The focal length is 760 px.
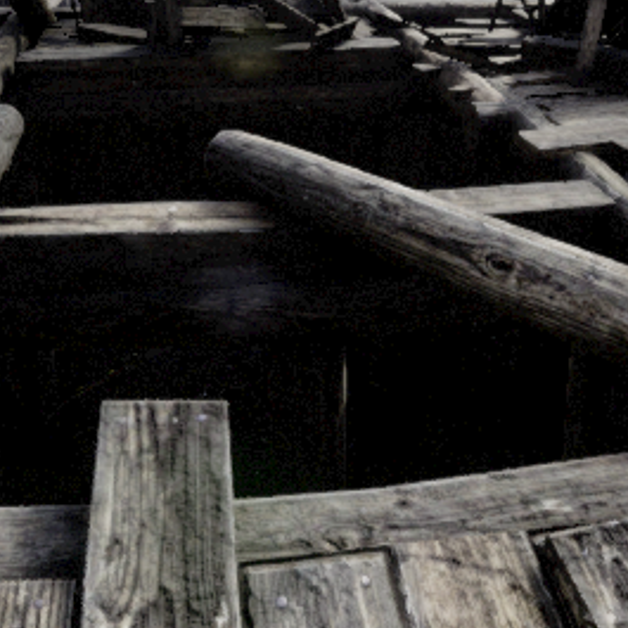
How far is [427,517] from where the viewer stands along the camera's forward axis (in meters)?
3.01

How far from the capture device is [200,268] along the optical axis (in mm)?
4820

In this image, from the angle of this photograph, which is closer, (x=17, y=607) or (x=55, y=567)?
(x=17, y=607)

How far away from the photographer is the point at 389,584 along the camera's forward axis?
273 cm

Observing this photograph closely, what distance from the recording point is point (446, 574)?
2774 millimetres

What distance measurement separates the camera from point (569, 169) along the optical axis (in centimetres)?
570

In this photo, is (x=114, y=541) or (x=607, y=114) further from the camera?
(x=607, y=114)

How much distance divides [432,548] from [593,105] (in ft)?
16.0

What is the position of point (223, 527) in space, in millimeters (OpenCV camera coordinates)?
(-312, 667, 2691)

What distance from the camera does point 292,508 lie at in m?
3.01

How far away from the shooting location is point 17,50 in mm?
8312

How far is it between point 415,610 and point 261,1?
7.10 m

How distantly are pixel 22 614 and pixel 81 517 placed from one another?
411 millimetres

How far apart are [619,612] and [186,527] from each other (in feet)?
4.45

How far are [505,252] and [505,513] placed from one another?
133 centimetres

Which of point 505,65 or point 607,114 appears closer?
point 607,114

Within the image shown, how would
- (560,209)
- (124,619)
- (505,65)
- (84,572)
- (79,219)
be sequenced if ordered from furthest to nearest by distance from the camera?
(505,65) → (560,209) → (79,219) → (84,572) → (124,619)

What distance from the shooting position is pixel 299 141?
455 inches

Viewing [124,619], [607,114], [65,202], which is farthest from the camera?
[65,202]

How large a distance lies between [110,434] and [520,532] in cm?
147

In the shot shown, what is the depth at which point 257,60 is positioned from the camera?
26.4 ft

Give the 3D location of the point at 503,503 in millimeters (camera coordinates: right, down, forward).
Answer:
(677, 647, 3068)

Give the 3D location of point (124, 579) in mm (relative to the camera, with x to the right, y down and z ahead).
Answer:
(-606, 793, 2551)
